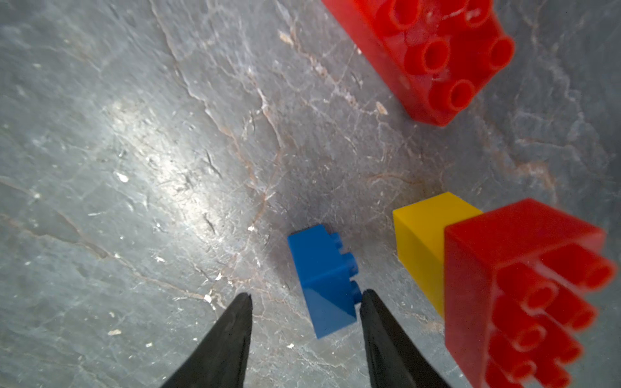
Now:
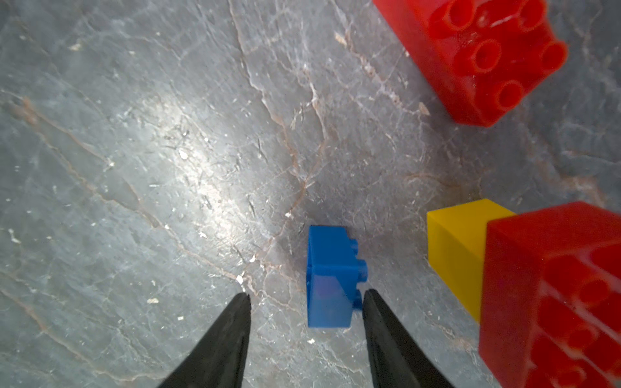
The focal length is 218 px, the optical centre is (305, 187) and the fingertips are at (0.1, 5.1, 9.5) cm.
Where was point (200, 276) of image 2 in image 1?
[164, 301]
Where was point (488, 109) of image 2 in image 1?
[442, 109]
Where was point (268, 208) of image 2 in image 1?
[229, 224]
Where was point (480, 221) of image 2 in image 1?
[439, 224]
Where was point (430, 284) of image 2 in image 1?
[402, 277]
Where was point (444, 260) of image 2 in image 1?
[411, 257]
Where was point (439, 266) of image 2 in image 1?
[407, 262]
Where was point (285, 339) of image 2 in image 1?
[264, 348]
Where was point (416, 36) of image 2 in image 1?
[365, 33]
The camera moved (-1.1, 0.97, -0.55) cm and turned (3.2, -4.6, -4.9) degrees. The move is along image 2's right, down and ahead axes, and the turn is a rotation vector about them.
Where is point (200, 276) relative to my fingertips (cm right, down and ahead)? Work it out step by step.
In image 1: (164, 301)
Lens distortion: small
Without the rotation = (164, 301) rotated by (-3.2, 4.6, 4.9) degrees = (175, 299)
Shift in x = 175 - 200 = -25 px
Pixels from centre = 175 - 305 = -130 px
Depth = (focal length · move right - pixels from centre · move ahead) / shift = (218 · (-1.1) - (-130) · (-0.55)) / (-25) = (-239.8 - 71.5) / (-25) = -311.3 / (-25) = 12.5 cm
Right of the camera ≈ -6.1 cm
Down from the camera ≈ 4.8 cm
From the fingertips = (right, down, depth) - fingertips = (-6.1, 4.8, 12.5) - (0.1, 5.1, 9.5) = (-6.2, -0.3, 3.0) cm
Between the fingers? no
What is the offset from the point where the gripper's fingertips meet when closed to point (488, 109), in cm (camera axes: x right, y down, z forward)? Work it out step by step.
In image 1: (442, 109)
Lens distortion: small
Without the rotation = (442, 109) rotated by (-3.2, 4.6, 4.9) degrees = (471, 132)
Shift in y = 132 - 109 = 23 px
Pixels from centre = 132 - 187 = -55 px
Depth = (focal length · move down - pixels from centre · move ahead) / shift = (218 · 0.97 - (-55) · (-0.55)) / 23 = (211.46 - 30.25) / 23 = 181.21 / 23 = 7.9 cm
Right of the camera ≈ 6.6 cm
Down from the camera ≈ -2.6 cm
From the fingertips = (right, down, depth) - fingertips = (6.6, -2.6, 7.9) - (0.1, 5.1, 9.5) = (6.5, -7.7, -1.6) cm
Between the fingers? no
